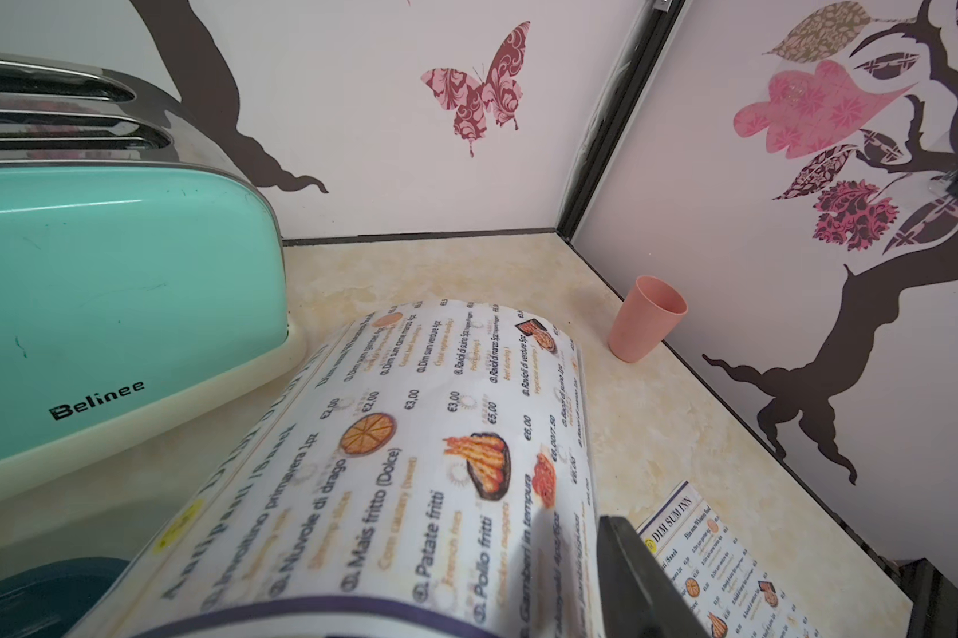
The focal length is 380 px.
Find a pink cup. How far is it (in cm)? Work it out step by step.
Location: (652, 309)
Endpoints: (613, 353), (669, 286)
Size in the image = √((669 - 613)² + (353 - 286)²) = 87 px
Actual size ≈ 12.0 cm
Distance from the camera = focal length × actual size / size in the image = 380 × 12.0 / 87 = 52.4 cm
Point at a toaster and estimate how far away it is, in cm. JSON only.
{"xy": [125, 305], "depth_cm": 23.1}
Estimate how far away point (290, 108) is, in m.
0.448
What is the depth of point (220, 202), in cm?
24.2
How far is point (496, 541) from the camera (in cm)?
8.5
